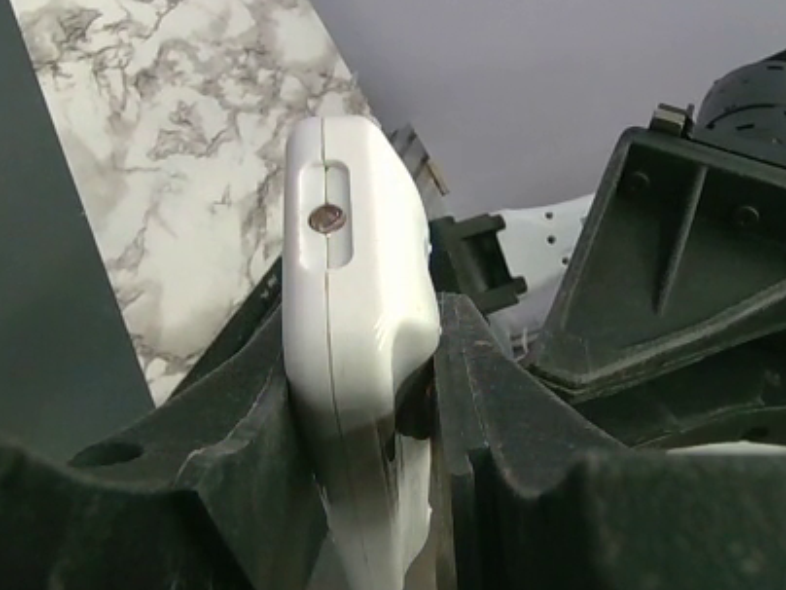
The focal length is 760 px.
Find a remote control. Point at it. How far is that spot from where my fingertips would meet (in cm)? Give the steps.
Where the fingertips would meet: pixel (384, 312), depth ≈ 14.9 cm
Remote control: pixel (355, 324), depth ≈ 9.5 cm
Ahead = object depth - fingertip depth = 9.5 - 14.9 = -5.4 cm
Right of the fingertips ≈ -0.1 cm
Down from the fingertips ≈ -0.5 cm
Total distance = √(ahead² + right² + down²) = √((-5.4)² + (-0.1)² + (-0.5)²) = 5.4 cm
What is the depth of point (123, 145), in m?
0.470
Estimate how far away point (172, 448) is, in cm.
7.7
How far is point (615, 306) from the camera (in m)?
0.182
